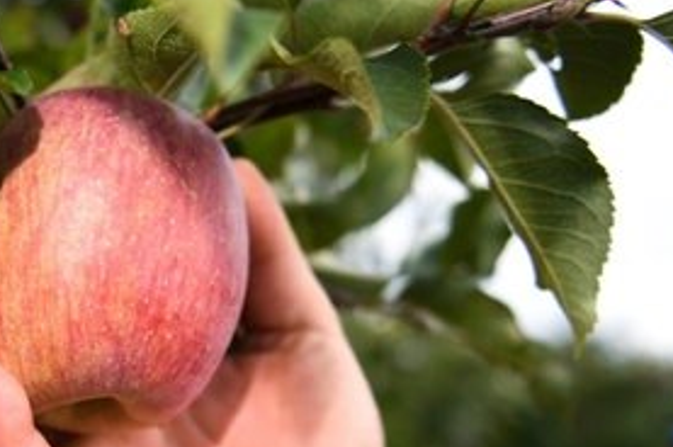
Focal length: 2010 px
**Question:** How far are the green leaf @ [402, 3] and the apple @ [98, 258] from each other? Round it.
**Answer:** About 10 centimeters, straight-line.

